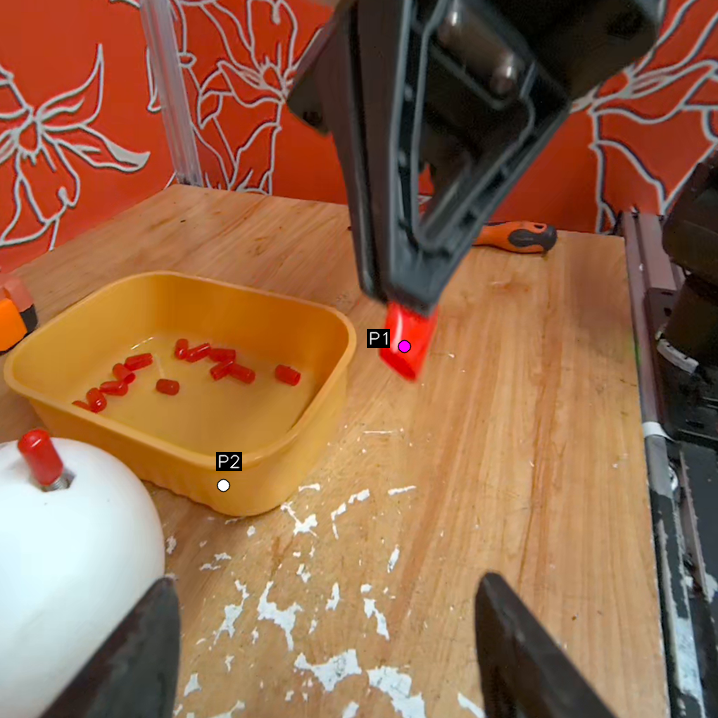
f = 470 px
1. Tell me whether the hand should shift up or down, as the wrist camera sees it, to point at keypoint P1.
up
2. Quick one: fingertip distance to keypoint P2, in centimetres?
19.2
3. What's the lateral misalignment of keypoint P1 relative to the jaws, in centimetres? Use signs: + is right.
2.3
